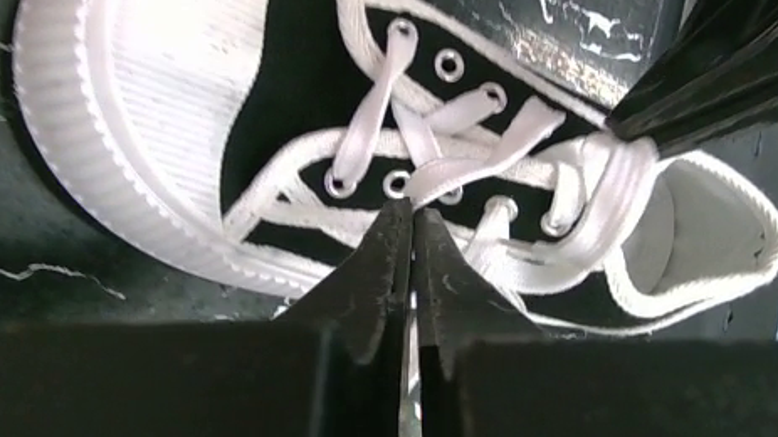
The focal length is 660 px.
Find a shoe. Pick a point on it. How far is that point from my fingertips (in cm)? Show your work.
Where the fingertips would meet: pixel (417, 222), depth ≈ 14.9 cm
Shoe: pixel (231, 89), depth ≈ 15.9 cm
Forward = object depth - fingertip depth = 15.9 - 14.9 = 1.0 cm
Right of the fingertips ≈ -4.5 cm
Down from the fingertips ≈ -3.1 cm
Straight-line distance = sqrt(forward^2 + right^2 + down^2) = sqrt(1.0^2 + (-4.5)^2 + (-3.1)^2) = 5.6 cm
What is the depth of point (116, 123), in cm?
14.4
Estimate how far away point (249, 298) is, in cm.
20.4
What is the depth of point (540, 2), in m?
0.278
